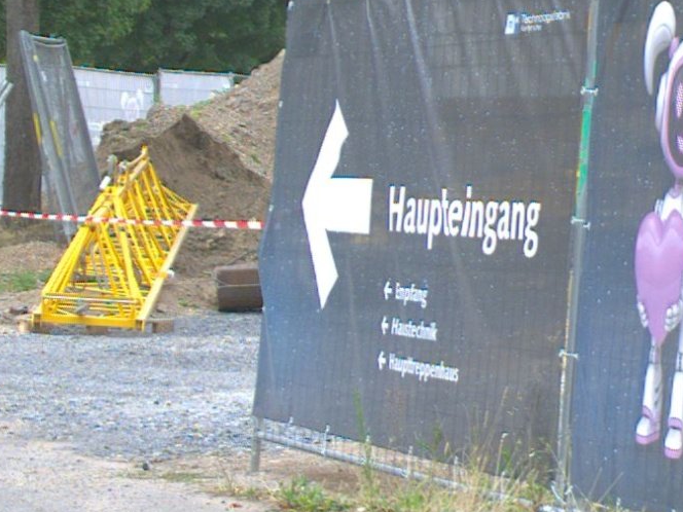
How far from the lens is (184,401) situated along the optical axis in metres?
19.7

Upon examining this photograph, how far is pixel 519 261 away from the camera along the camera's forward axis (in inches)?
479

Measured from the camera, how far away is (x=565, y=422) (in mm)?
11064

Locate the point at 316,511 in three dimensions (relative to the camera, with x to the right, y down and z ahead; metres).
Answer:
(-0.09, 0.93, 12.98)

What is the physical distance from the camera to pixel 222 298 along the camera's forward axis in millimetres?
28064

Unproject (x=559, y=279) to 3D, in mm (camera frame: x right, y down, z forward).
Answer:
(727, 77, 11788)

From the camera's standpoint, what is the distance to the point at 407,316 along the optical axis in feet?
43.6

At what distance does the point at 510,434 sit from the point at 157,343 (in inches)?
437

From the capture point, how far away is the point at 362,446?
13.7m

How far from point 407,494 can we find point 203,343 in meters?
9.30

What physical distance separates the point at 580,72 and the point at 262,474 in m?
3.94

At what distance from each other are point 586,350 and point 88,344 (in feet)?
39.2

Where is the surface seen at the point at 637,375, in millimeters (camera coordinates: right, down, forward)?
(920, 369, 10957)

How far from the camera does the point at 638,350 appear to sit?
10919 mm

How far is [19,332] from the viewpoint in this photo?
79.6 ft

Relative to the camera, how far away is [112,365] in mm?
21596

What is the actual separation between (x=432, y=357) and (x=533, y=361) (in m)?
1.04

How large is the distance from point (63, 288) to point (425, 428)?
50.9 feet
